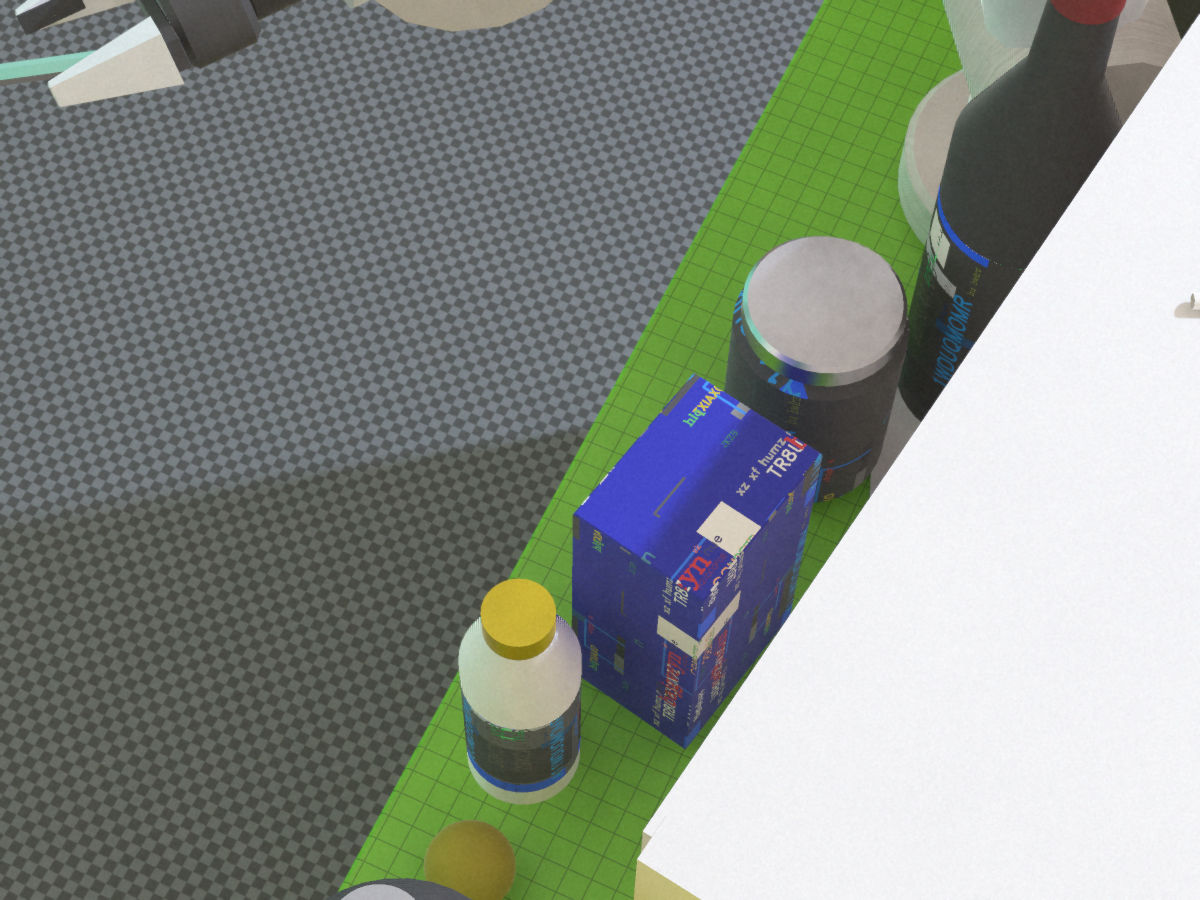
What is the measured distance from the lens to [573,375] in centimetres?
195.1

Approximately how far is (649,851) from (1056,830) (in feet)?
0.41

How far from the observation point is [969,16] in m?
1.07

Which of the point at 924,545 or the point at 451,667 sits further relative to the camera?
the point at 451,667

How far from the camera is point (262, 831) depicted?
5.719 feet

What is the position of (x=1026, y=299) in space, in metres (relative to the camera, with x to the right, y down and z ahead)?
(0.150, -0.053, 0.798)

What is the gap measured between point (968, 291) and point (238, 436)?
3.357 feet

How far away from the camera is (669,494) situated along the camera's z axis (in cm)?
92.0

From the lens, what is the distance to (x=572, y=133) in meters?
2.08

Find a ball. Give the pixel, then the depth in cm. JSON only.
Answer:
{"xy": [471, 860], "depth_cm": 96.2}

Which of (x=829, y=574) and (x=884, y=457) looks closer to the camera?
(x=829, y=574)

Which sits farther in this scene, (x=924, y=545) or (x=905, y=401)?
(x=905, y=401)

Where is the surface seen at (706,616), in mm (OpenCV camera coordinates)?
(43, 67, 915)

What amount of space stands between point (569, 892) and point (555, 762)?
60mm

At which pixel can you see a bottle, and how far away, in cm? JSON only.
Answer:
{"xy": [521, 694], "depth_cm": 92.2}

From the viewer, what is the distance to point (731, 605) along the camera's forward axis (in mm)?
943

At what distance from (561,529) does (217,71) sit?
3.759 ft

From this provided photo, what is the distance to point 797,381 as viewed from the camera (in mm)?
999

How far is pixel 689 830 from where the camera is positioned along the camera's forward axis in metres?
0.70
